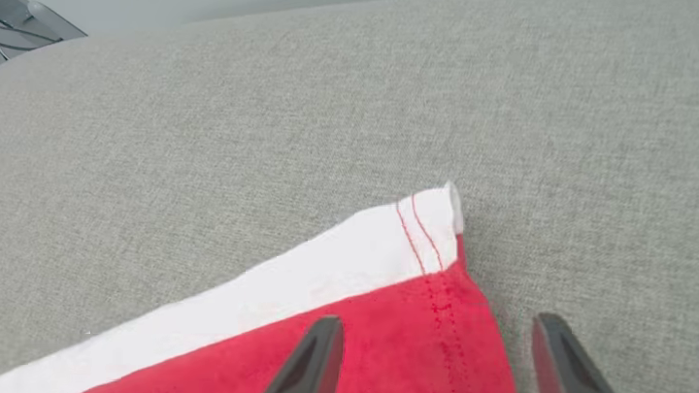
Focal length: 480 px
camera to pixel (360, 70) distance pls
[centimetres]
Roughly 21.6 centimetres
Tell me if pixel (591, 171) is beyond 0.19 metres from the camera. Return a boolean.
False
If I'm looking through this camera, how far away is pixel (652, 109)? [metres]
Roughly 0.136 metres
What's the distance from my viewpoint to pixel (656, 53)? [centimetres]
Roughly 14.7 centimetres
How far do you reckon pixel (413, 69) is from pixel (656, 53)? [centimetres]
Roughly 8.8 centimetres
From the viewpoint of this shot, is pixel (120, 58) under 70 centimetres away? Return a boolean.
True
